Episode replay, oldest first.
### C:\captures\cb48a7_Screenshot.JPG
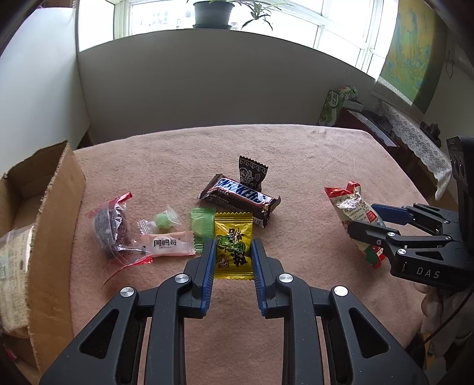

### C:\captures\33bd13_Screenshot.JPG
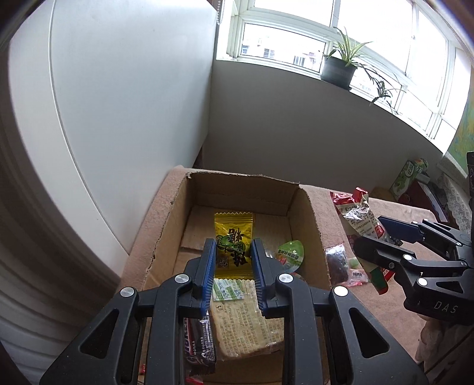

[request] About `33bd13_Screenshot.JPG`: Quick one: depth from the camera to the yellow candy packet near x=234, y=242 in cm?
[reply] 12.1 cm.
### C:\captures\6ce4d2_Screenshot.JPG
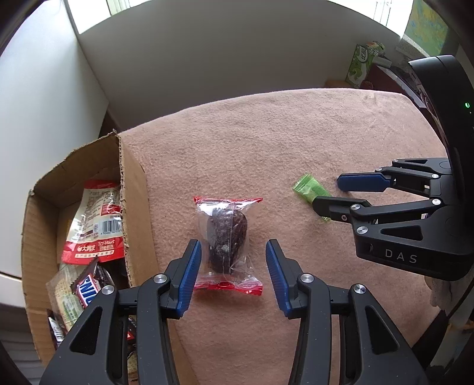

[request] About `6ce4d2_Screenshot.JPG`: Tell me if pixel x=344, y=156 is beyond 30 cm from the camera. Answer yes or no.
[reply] no
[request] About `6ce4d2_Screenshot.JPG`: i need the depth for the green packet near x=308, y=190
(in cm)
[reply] Roughly 16.5 cm.
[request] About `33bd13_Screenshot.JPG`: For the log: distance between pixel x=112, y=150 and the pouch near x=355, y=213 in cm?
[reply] The distance is about 24.7 cm.
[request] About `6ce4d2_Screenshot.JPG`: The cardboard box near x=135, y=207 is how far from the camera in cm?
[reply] Depth: 12.2 cm.
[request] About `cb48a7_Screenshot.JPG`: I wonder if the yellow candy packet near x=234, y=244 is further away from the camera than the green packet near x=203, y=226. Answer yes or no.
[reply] no
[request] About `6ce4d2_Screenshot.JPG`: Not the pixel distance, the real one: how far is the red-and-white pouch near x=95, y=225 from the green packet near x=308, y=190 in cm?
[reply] Approximately 20.0 cm.
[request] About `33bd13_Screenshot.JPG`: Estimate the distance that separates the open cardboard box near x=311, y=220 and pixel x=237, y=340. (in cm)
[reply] That's roughly 16.0 cm.
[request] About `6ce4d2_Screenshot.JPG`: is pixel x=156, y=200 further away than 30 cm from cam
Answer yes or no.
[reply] no
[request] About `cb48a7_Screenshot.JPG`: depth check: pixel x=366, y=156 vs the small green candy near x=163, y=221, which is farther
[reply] It's pixel x=366, y=156.
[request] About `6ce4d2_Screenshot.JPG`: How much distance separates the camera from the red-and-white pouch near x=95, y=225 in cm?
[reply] The depth is 12.5 cm.
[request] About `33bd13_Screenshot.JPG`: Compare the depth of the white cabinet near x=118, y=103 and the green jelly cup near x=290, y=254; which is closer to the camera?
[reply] Closer: the white cabinet
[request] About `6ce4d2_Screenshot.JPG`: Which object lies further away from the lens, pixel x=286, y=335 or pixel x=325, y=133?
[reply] Farther: pixel x=325, y=133
